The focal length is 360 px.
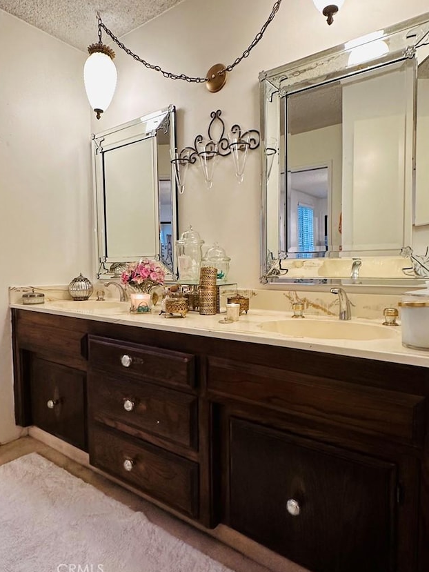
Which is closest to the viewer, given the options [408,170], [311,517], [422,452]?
[422,452]

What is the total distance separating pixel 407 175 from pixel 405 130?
16 cm

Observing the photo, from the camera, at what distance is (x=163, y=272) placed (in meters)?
1.72

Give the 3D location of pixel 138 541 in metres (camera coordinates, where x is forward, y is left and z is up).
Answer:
(1.26, 0.27, -0.90)

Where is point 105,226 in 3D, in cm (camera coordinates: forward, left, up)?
(228, 70, 38)

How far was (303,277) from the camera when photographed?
1518 mm

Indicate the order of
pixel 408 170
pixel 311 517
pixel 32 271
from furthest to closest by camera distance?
pixel 32 271
pixel 408 170
pixel 311 517

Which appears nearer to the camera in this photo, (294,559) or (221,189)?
(294,559)

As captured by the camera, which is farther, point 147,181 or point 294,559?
point 147,181

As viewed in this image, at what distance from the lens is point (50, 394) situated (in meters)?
1.83

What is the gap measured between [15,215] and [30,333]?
2.26 feet

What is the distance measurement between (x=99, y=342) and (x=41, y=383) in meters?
0.70

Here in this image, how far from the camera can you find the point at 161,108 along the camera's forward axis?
1.97 meters

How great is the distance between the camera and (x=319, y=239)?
146 centimetres

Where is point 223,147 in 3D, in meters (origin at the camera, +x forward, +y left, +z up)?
(1.73, -0.05, 0.68)

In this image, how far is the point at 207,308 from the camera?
1.52m

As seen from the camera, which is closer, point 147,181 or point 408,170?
point 408,170

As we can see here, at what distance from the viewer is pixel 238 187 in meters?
1.69

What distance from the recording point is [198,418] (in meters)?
1.18

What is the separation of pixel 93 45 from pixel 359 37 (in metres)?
1.28

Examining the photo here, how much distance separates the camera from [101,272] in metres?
2.32

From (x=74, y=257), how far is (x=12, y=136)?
0.76 m

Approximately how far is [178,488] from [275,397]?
1.79ft
